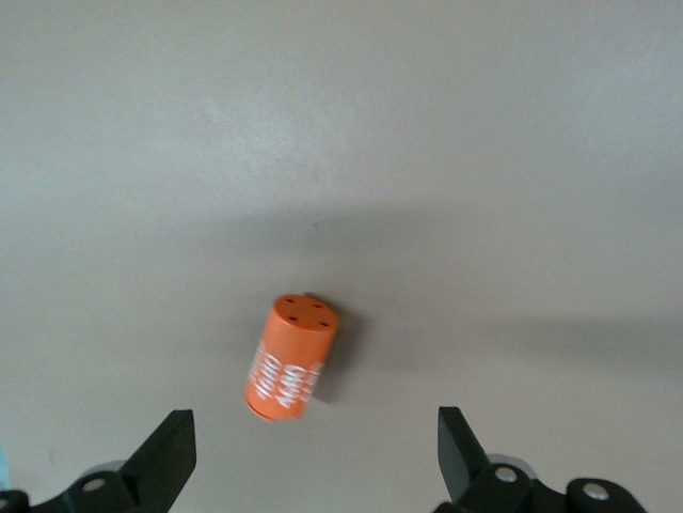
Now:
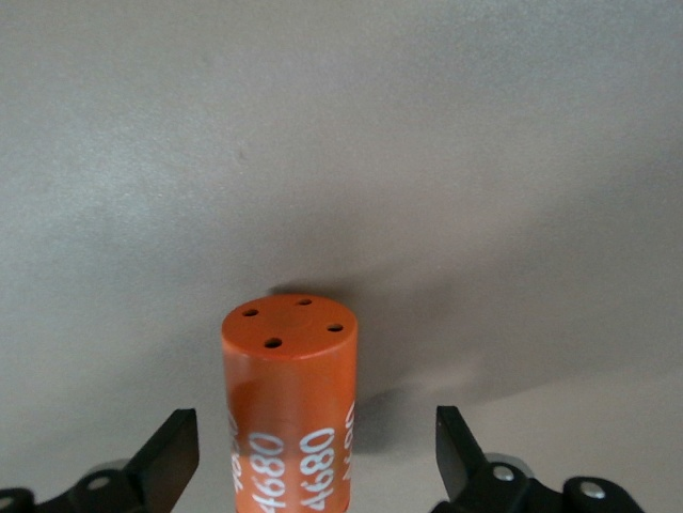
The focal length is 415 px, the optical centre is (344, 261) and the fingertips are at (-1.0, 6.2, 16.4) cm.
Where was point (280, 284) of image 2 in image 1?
[311, 292]
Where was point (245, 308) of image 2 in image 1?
[288, 297]
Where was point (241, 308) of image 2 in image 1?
[286, 296]
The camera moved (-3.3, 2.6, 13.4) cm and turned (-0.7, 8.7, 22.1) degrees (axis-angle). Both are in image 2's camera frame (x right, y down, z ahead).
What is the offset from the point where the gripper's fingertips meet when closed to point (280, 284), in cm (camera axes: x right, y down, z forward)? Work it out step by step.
Match in image 1: (311, 292)
Lens distortion: small
Corrected for the turn = (311, 292) rotated by (0.7, -8.7, -22.1) degrees = (262, 310)
Parallax in y = 310 - 284 = 26 px
Pixels from centre = 310 - 261 = 49 px
Depth = (focal length * move down - pixels from centre * move ahead) / parallax = (415 * 2.6 - 49 * 13.4) / 26 = (1079 - 656.6) / 26 = 422.4 / 26 = 16.2 cm
Right of the camera = (x - centre x) * depth / focal length = (280 - 344) * 16.2 / 415 = -2.5 cm
Down from the camera = (y - centre y) * depth / focal length = (284 - 261) * 16.2 / 415 = 0.9 cm
From the fingertips = (right, down, depth) - fingertips = (-2.5, 0.9, 16.2) - (-1.0, 6.2, 16.4) = (-1.5, -5.3, -0.2) cm
If I closed now, would that point be between the fingertips? no
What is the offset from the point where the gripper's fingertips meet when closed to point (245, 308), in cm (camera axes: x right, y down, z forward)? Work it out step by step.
Match in image 1: (288, 297)
Lens distortion: small
Corrected for the turn = (288, 297) rotated by (0.7, -8.7, -22.1) degrees = (241, 324)
Parallax in y = 324 - 308 = 16 px
Pixels from centre = 324 - 261 = 63 px
Depth = (focal length * move down - pixels from centre * move ahead) / parallax = (415 * 2.6 - 63 * 13.4) / 16 = (1079 - 844.2) / 16 = 234.8 / 16 = 14.7 cm
Right of the camera = (x - centre x) * depth / focal length = (245 - 344) * 14.7 / 415 = -3.5 cm
Down from the camera = (y - centre y) * depth / focal length = (308 - 261) * 14.7 / 415 = 1.7 cm
From the fingertips = (right, down, depth) - fingertips = (-3.5, 1.7, 14.7) - (-1.0, 6.2, 16.4) = (-2.5, -4.5, -1.7) cm
If I closed now, would that point be between the fingertips? no
